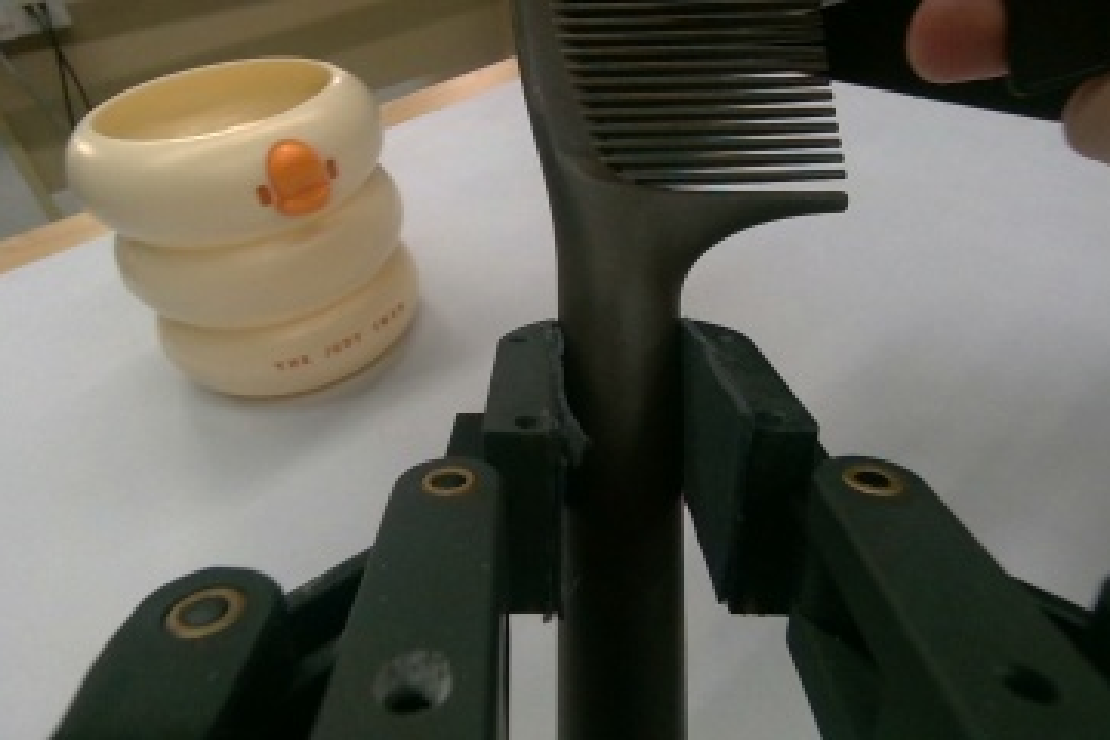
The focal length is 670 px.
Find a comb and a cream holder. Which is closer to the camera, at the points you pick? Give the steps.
Comb: at (676, 87), depth ≈ 9.6 cm
Cream holder: at (232, 146), depth ≈ 19.5 cm
Compare the depths: 9.6 < 19.5
Closer: comb
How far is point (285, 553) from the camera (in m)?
0.202
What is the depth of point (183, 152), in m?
0.194
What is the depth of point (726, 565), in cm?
8.0
